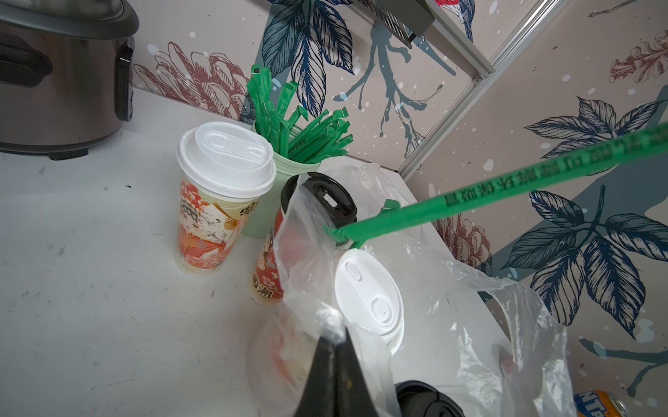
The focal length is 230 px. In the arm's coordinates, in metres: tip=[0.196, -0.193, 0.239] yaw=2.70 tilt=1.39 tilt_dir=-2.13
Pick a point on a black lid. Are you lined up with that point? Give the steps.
Black lid: pixel (321, 186)
Going straight down, the gripper lands at: (332, 336)
Error right in the image ≈ 0.014 m (measured parallel to the ground, though from here the point appears left of the landing spot)
Error up in the image ≈ 0.166 m
Image right, in the arm's axes = (cos(yaw), sin(yaw)) = (cos(2.70), sin(2.70)) = (-0.904, 0.427)
Image up, in the arm's axes = (-sin(yaw), cos(yaw)) = (-0.427, -0.904)
Move = error right × image right + error up × image up = 0.014 × (-0.904, 0.427) + 0.166 × (-0.427, -0.904) = (-0.084, -0.144) m
Goal = tip + move = (0.196, -0.193) + (-0.084, -0.144) = (0.112, -0.337) m
Length of the move = √((-0.084)² + (-0.144)²) = 0.167 m
Lined up (within 0.02 m)? 0.167 ≥ 0.02, so no
